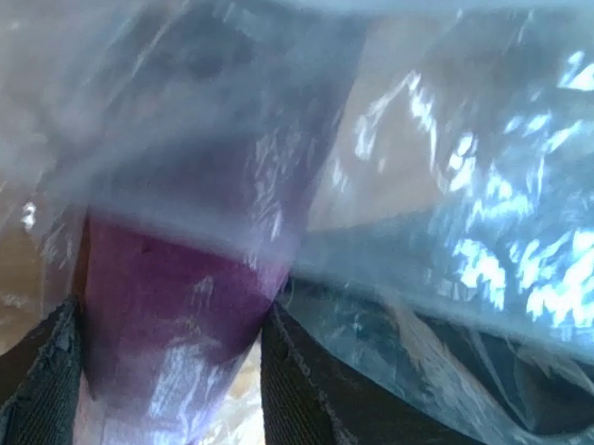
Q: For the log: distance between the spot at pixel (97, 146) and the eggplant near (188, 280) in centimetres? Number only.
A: 3.2
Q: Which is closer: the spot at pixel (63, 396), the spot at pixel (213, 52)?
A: spot at pixel (63, 396)
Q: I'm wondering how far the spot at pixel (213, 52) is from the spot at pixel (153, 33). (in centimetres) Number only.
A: 1.3
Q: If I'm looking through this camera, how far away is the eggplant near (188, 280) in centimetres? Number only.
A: 12.8
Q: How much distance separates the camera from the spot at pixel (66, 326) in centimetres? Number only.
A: 12.4
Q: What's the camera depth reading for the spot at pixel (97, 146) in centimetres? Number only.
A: 13.2
